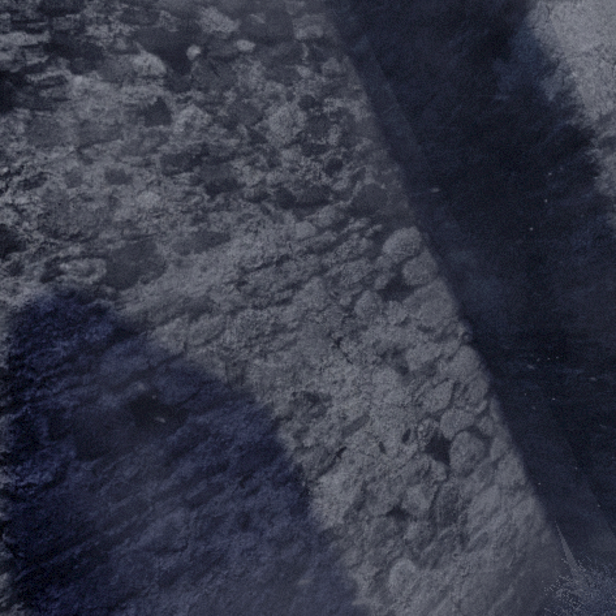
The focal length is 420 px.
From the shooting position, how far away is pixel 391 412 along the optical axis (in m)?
2.52

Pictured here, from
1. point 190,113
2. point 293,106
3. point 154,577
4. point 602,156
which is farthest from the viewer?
point 293,106

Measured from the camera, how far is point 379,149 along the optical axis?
2878 millimetres

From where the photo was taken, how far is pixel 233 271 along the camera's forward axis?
2.22 meters

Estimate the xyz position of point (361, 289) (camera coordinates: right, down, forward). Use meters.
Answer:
(0.32, -0.10, 2.59)

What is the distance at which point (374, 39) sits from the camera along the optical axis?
2.77 m

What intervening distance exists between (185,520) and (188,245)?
1.34m

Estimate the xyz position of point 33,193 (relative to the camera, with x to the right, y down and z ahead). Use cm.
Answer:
(-123, -51, 185)

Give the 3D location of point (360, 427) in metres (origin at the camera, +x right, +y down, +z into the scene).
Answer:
(0.30, 0.70, 2.40)

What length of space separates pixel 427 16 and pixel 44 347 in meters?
2.62

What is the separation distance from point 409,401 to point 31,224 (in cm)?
223

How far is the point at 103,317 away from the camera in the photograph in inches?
74.0

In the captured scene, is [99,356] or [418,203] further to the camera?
[418,203]

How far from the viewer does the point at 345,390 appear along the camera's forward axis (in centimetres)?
240

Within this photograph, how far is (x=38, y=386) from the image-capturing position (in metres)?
1.71

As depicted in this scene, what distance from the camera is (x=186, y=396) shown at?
1.98m

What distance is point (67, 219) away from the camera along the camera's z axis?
189 cm

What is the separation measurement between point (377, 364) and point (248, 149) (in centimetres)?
146

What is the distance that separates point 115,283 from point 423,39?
219cm

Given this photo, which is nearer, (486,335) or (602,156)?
(602,156)

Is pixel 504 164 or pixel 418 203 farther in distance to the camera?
pixel 418 203

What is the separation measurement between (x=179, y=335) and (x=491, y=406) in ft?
7.18

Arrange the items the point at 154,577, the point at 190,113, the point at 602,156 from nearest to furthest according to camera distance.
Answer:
the point at 154,577 → the point at 602,156 → the point at 190,113
